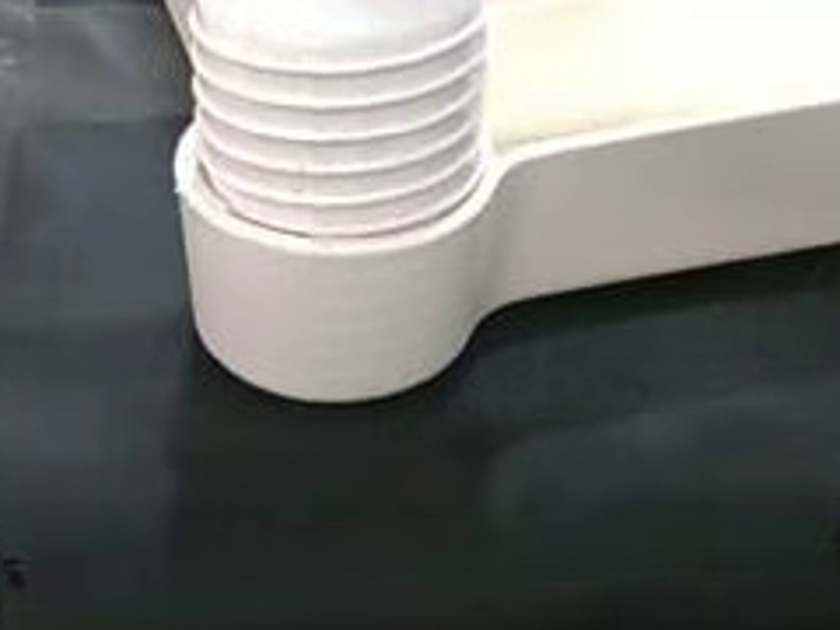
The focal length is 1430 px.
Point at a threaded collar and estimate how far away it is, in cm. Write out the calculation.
Position in the image: (337, 138)
Endpoints: (196, 131), (479, 124)
Apparent span = sqrt((479 - 196)**2 + (131 - 124)**2) = 283 px
Real span ~ 4.5 cm
Distance = focal length * real span / apparent span = 1430 * 4.5 / 283 = 22.7 cm
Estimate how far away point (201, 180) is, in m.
0.23
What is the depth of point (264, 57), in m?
0.21
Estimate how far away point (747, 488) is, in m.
0.24
